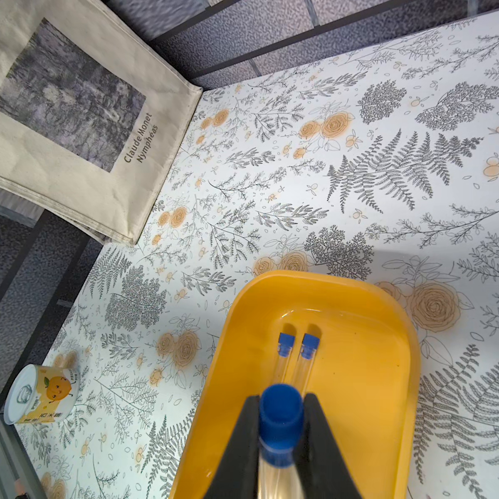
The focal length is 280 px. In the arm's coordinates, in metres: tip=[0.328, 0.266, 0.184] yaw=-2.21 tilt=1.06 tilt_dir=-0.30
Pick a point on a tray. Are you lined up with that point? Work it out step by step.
Tray: pixel (362, 380)
Where the gripper would land if lowered straight down: (385, 417)
Gap right in the picture ≈ -0.014 m
Gap up in the picture ≈ 0.026 m
Picture right, in the arm's axes = (cos(yaw), sin(yaw)) = (cos(-2.21), sin(-2.21)) = (-0.597, -0.803)
Picture up, in the arm's axes = (-sin(yaw), cos(yaw)) = (0.803, -0.597)
Move = gap right · picture right + gap up · picture up = -0.014 · (-0.597, -0.803) + 0.026 · (0.803, -0.597) = (0.029, -0.004) m
Target = tip + move = (0.328, 0.266) + (0.029, -0.004) = (0.357, 0.262) m
Length of the move = √(0.029² + (-0.004)²) = 0.029 m
Lined up (within 0.02 m)? 0.029 ≥ 0.02, so no
